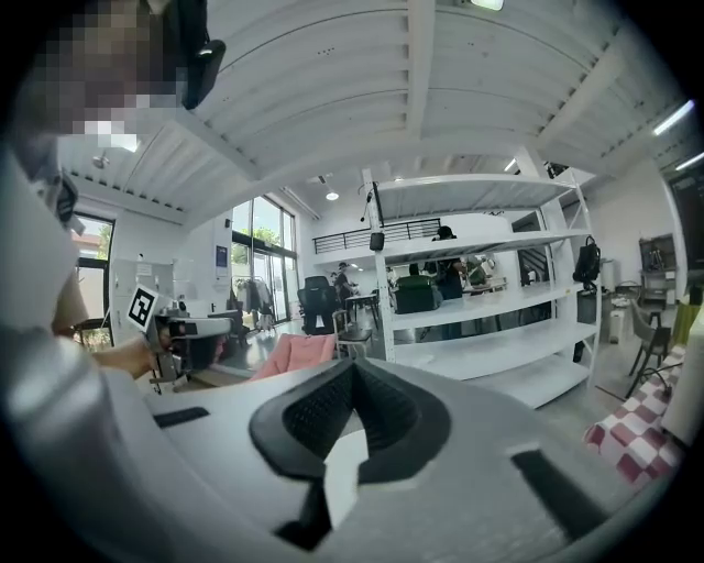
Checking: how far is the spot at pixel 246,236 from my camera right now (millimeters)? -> Approx. 4386 mm.
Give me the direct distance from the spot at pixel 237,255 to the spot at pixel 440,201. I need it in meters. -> Approx. 4.848 m.
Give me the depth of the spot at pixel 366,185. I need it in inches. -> Approx. 38.6 in.
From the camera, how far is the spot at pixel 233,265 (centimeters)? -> Approx. 385.5 cm.
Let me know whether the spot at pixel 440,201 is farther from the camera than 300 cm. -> No.
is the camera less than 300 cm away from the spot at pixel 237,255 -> No.
